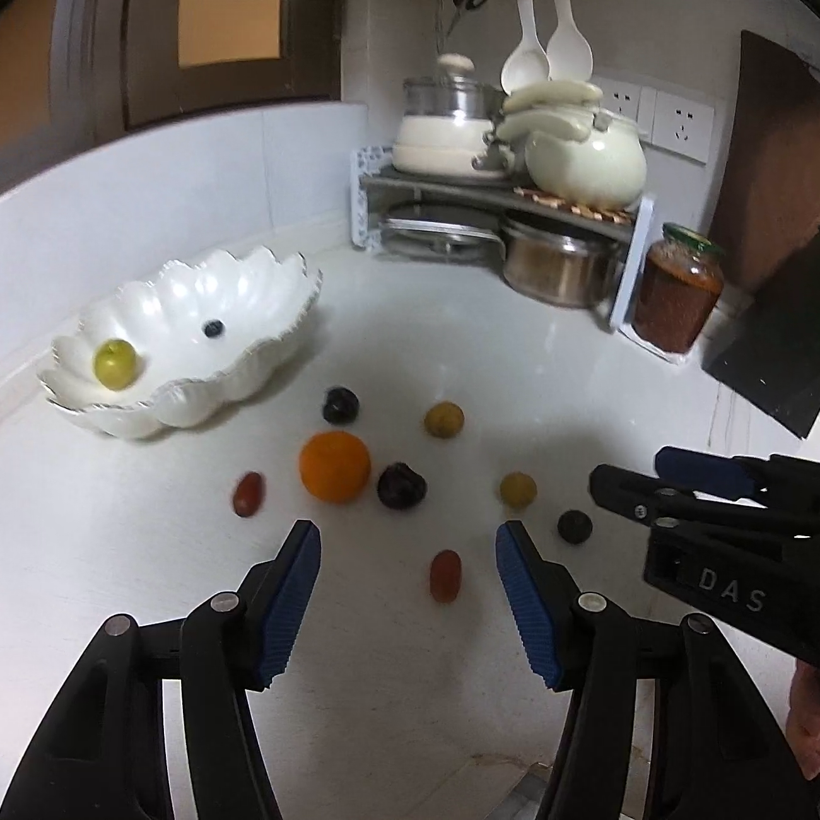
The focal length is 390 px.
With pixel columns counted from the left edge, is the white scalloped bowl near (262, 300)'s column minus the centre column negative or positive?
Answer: negative
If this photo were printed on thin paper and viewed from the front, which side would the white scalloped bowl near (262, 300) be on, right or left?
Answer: left
